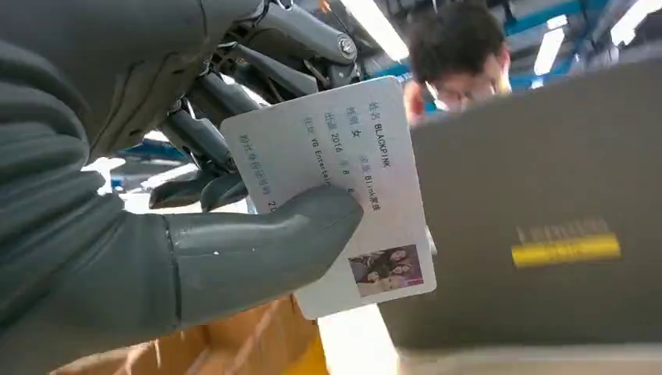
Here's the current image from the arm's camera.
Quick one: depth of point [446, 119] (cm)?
24.2cm

